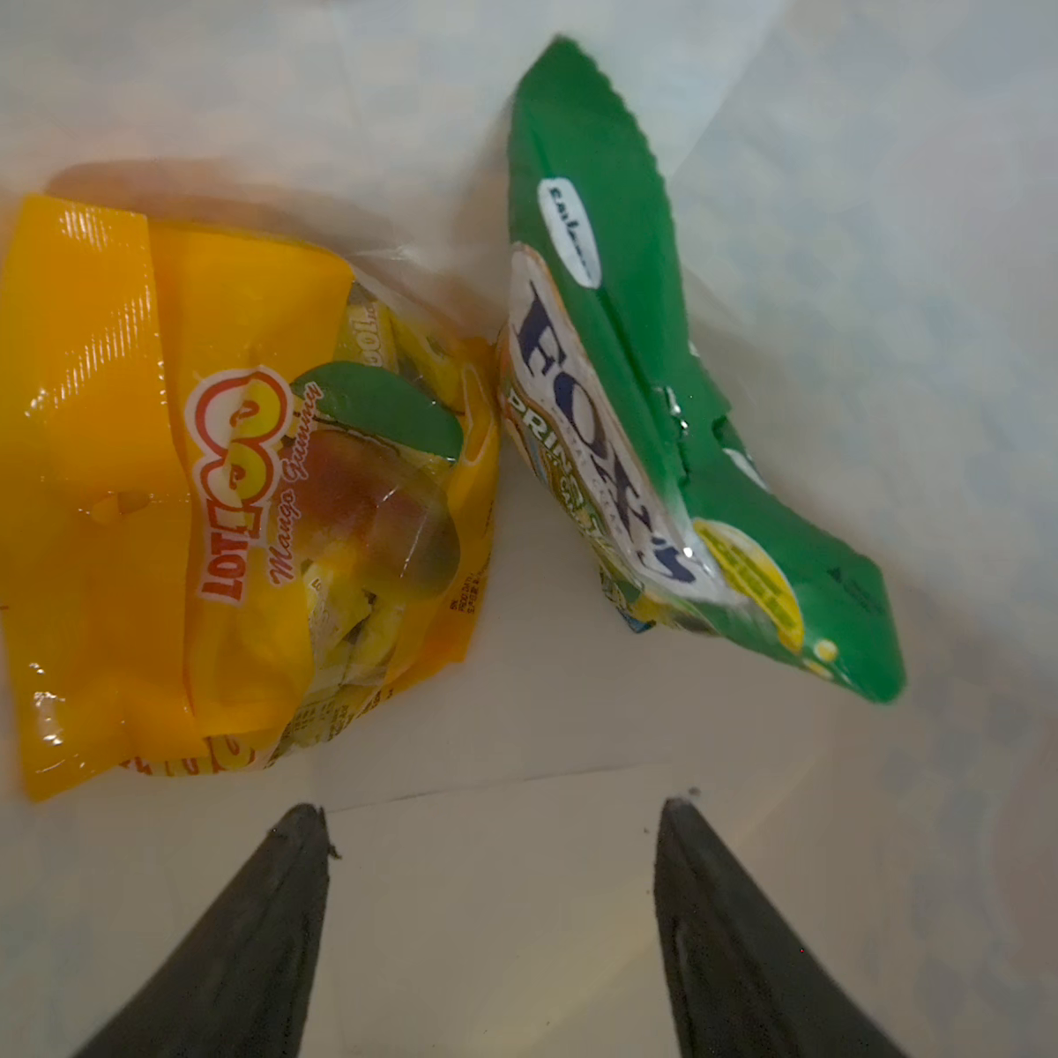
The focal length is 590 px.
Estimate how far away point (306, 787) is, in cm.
25.2
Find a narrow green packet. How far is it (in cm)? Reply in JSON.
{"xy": [612, 406], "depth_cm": 12.3}
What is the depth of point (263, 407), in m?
0.141
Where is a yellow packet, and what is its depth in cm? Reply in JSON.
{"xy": [236, 465], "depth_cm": 14.1}
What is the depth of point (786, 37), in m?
0.103
